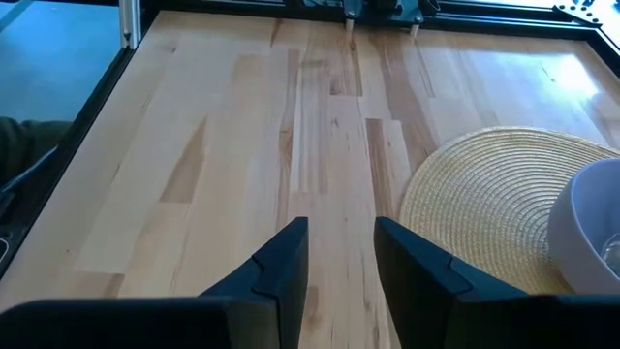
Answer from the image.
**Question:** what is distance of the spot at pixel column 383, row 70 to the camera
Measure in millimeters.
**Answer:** It's about 443 mm away.

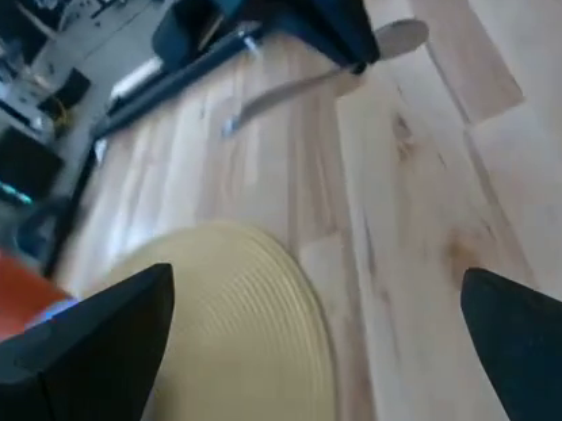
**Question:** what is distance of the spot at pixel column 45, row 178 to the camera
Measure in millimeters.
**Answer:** It's about 3621 mm away.

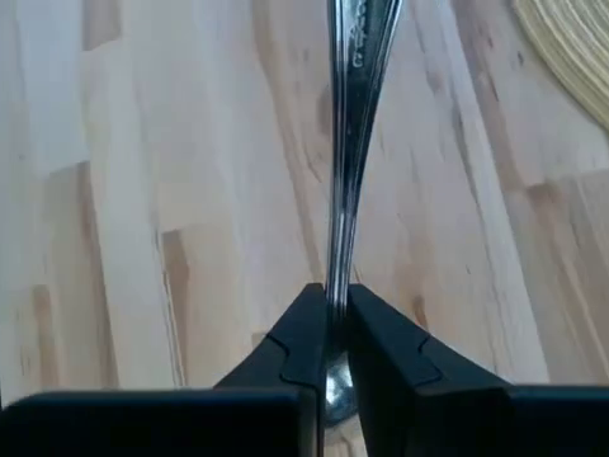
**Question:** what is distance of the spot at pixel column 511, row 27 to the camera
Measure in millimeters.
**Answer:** It's about 180 mm away.

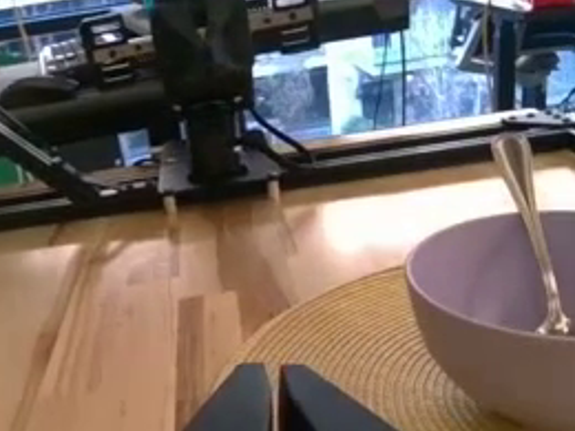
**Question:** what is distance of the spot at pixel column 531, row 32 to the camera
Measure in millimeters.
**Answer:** It's about 2849 mm away.

